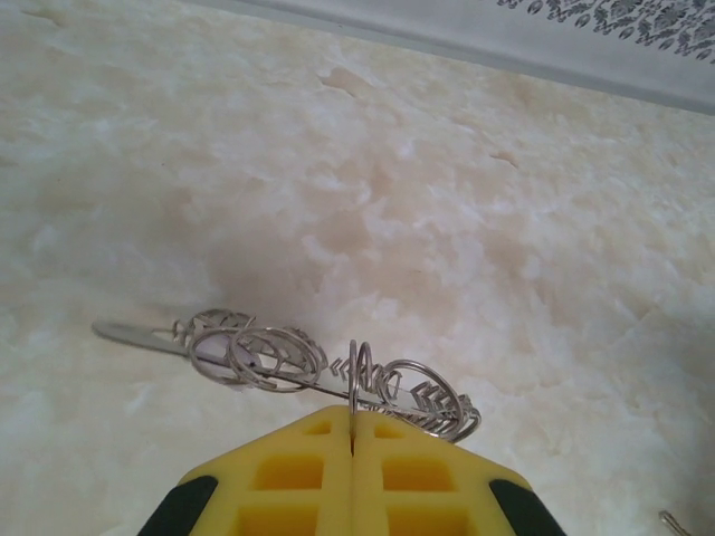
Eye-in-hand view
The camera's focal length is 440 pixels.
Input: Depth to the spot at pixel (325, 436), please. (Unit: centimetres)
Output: 7.9 centimetres
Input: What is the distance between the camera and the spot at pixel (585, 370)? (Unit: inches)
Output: 12.7 inches
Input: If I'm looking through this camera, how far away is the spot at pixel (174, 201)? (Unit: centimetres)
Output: 27.7 centimetres
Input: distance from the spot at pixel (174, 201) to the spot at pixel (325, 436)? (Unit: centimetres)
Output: 23.7 centimetres
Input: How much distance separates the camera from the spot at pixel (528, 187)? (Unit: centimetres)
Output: 38.1 centimetres
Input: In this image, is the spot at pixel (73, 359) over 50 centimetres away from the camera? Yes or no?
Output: No
